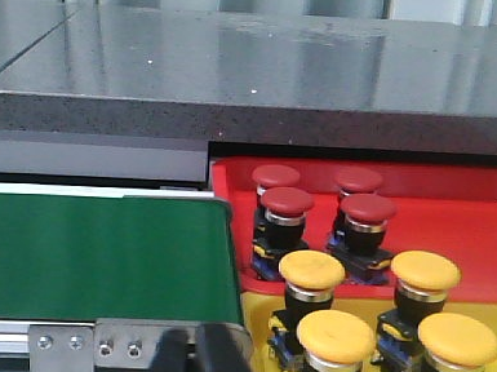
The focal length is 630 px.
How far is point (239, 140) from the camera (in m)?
0.613
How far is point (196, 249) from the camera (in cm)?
39.7
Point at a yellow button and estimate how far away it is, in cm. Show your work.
Position in the image: (337, 336)
Opposite edges: (299, 327), (374, 346)
Apparent span = sqrt((374 - 299)^2 + (346 - 327)^2) = 77 px
True span ≈ 3.7 cm
Distance from the camera = focal length * true span / apparent span = 630 * 3.7 / 77 = 30.3 cm
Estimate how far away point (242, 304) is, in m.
0.350
